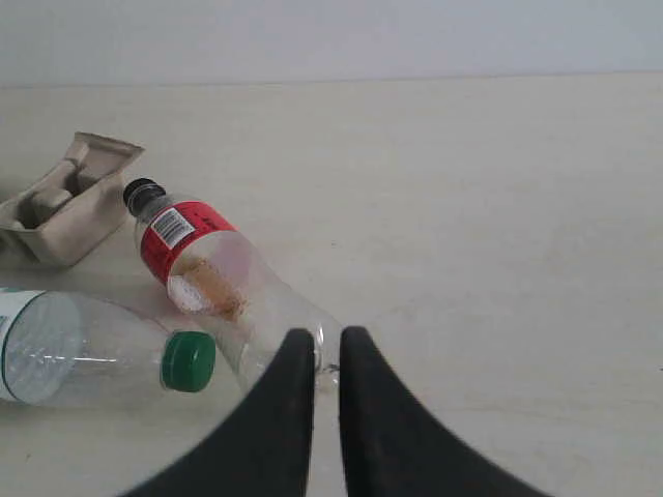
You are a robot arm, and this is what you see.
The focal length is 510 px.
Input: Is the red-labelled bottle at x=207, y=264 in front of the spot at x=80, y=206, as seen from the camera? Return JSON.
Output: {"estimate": true}
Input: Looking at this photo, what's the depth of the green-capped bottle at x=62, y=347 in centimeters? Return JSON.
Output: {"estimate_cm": 28.3}
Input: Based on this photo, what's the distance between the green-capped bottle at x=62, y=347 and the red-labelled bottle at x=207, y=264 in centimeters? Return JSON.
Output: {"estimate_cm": 9.0}
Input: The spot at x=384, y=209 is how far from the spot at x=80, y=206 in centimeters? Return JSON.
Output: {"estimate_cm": 24.1}
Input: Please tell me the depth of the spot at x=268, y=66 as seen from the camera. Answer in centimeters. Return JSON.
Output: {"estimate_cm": 65.2}
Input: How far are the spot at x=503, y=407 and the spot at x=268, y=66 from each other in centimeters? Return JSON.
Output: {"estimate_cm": 50.8}
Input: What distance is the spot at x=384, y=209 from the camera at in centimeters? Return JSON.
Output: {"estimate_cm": 43.3}
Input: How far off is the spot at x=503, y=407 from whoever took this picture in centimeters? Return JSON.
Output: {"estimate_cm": 28.5}
